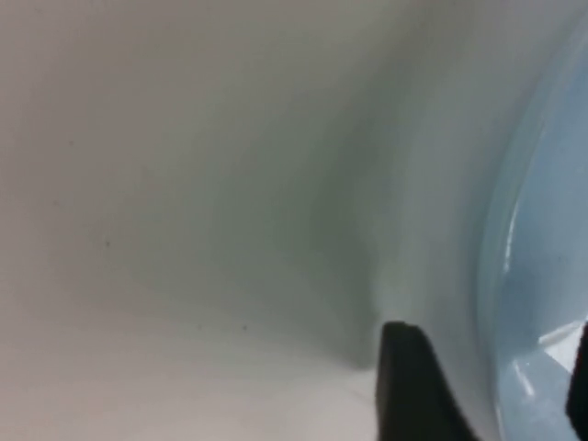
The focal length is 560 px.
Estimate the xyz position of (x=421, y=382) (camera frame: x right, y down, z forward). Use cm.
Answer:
(1.9, 2.4, 8.8)

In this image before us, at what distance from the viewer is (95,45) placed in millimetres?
111

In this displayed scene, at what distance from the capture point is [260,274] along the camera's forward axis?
0.408 ft

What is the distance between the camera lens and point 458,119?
12.6cm

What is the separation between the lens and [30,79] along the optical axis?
4.33 inches

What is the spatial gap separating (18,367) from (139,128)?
0.186ft

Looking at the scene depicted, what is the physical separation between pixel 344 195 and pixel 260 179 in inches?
0.76

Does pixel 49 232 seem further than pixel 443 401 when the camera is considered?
Yes

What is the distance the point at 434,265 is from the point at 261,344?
1.74 inches

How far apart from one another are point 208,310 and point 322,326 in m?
0.027

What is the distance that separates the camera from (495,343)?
138 millimetres

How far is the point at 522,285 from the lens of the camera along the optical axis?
0.135m

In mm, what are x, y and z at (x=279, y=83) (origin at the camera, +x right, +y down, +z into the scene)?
(-3, -30, 118)

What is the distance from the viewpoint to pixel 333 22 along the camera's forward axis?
118 mm

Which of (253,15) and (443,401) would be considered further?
(253,15)

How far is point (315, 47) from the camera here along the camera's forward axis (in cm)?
11.8

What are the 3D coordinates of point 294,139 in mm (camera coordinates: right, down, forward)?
(0, -19, 120)

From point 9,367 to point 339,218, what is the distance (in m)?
0.077

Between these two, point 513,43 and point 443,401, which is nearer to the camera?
point 443,401

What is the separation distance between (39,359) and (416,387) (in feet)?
0.264

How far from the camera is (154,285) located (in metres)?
0.121
